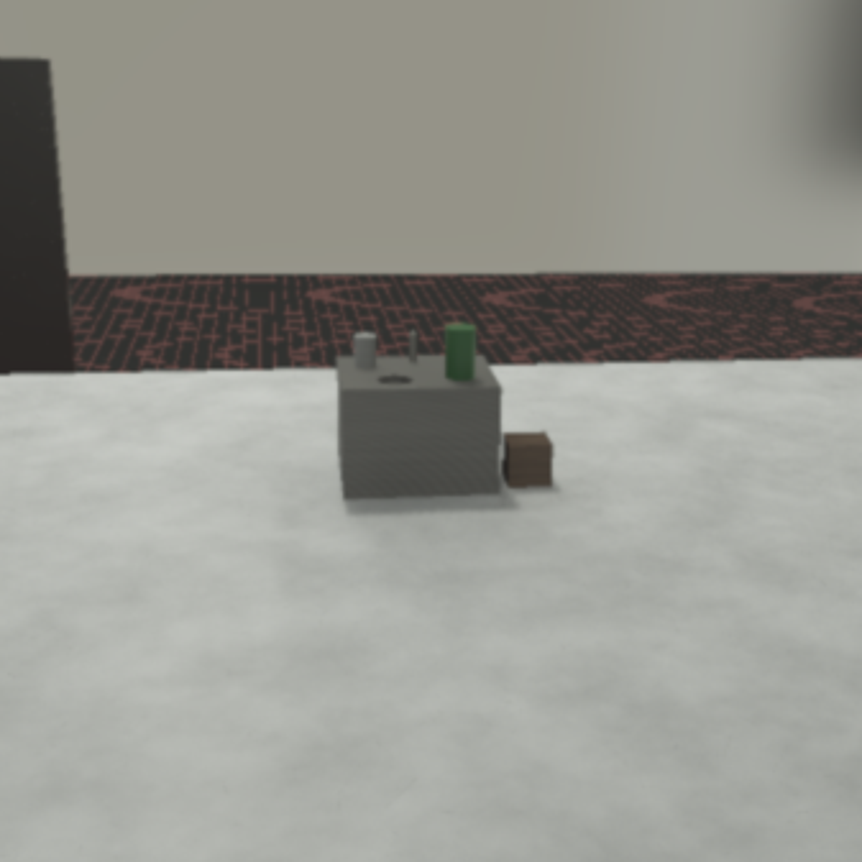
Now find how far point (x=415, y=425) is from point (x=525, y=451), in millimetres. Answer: 85
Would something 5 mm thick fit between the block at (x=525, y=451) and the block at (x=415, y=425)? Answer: yes
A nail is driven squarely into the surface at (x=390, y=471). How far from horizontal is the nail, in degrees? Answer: 0
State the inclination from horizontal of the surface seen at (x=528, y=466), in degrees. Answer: 90
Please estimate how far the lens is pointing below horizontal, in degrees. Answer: 18
